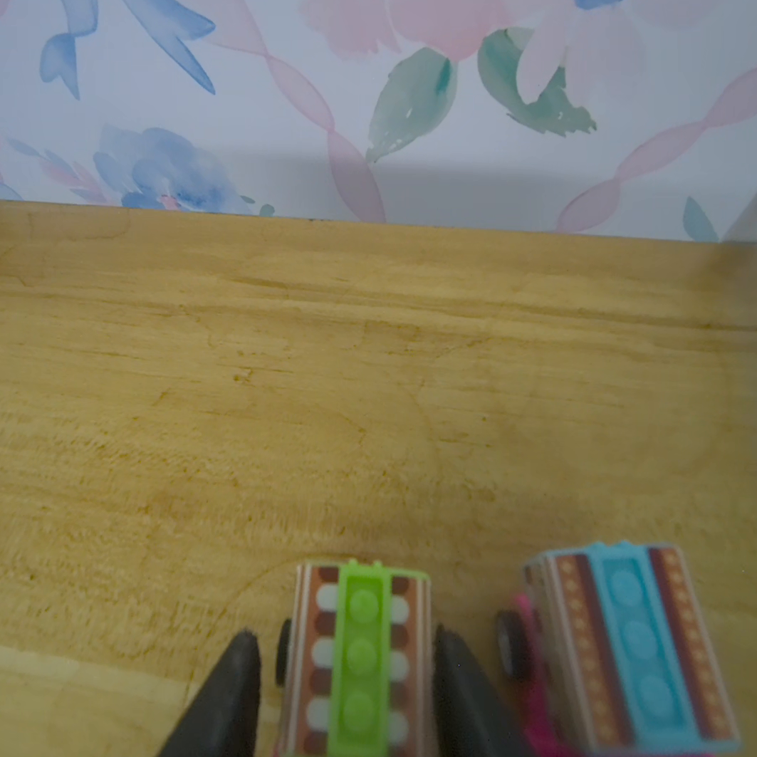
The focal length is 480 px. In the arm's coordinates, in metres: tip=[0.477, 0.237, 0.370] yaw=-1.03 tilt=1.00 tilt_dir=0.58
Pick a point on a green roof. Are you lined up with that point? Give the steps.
Green roof: at (359, 669)
Spot straight below the gripper: (339, 658)
Error right in the picture ≈ 0.005 m
Error up in the picture ≈ -0.002 m
Picture right, in the arm's axes = (cos(yaw), sin(yaw)) = (cos(-1.03), sin(-1.03)) = (0.515, -0.857)
Picture up, in the arm's axes = (-sin(yaw), cos(yaw)) = (0.857, 0.515)
Move = error right × picture right + error up × picture up = 0.005 × (0.515, -0.857) + (-0.002) × (0.857, 0.515) = (0.001, -0.005) m
Target = tip + move = (0.477, 0.237) + (0.001, -0.005) = (0.478, 0.232) m
Length of the move = √(0.001² + (-0.005)²) = 0.005 m
Lined up (within 0.02 m)? 0.005 < 0.02, so yes
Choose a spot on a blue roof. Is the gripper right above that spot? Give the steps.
Blue roof: at (633, 646)
Spot straight below the gripper: (339, 658)
Error right in the picture ≈ 0.049 m
Error up in the picture ≈ 0.001 m
Picture right, in the arm's axes = (cos(yaw), sin(yaw)) = (cos(-1.03), sin(-1.03)) = (0.515, -0.857)
Picture up, in the arm's axes = (-sin(yaw), cos(yaw)) = (0.857, 0.515)
Move = error right × picture right + error up × picture up = 0.049 × (0.515, -0.857) + 0.001 × (0.857, 0.515) = (0.026, -0.041) m
Target = tip + move = (0.477, 0.237) + (0.026, -0.041) = (0.503, 0.196) m
Length of the move = √(0.026² + (-0.041)²) = 0.049 m
Lined up (within 0.02 m)? 0.049 ≥ 0.02, so no
